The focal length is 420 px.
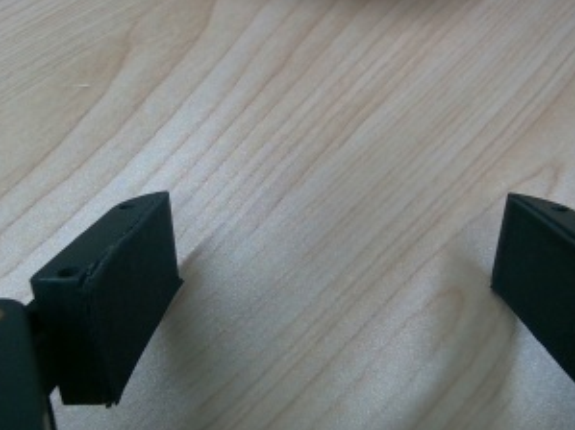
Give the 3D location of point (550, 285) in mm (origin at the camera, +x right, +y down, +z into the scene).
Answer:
(46, 12, 71)

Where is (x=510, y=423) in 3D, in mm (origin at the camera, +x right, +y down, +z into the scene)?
(49, 45, 88)

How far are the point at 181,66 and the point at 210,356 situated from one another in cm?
9.1

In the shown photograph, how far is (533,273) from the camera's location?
0.075 m

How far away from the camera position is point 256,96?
12.9 cm

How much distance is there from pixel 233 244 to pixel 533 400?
0.078 metres

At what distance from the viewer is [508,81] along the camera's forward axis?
130 millimetres

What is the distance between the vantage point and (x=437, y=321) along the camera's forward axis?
0.323 ft

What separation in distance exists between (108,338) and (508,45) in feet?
0.479

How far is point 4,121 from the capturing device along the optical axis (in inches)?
5.04

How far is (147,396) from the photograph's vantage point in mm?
93

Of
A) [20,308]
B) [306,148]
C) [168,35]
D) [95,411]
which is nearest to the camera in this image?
[20,308]

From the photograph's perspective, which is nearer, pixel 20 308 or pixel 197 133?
pixel 20 308

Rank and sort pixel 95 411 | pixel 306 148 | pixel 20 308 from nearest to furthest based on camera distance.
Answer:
pixel 20 308
pixel 95 411
pixel 306 148

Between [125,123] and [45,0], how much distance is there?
6.7 centimetres

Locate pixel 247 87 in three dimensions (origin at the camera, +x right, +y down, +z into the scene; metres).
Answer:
(-0.012, -0.040, 0.131)

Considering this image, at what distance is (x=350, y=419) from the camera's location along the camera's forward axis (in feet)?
0.295

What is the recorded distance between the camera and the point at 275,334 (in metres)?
0.098

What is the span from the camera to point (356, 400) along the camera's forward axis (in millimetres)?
92

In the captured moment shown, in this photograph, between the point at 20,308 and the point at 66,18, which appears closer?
the point at 20,308

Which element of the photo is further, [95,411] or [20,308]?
[95,411]

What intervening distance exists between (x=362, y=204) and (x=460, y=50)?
0.222 feet
